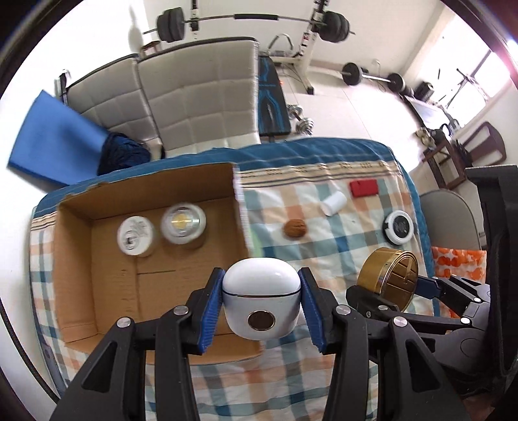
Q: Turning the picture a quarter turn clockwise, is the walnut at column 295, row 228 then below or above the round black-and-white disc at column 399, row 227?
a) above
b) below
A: a
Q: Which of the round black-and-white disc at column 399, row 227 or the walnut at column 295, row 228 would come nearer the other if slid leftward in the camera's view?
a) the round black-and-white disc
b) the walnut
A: a
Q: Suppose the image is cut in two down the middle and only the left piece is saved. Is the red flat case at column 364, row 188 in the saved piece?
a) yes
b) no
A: b
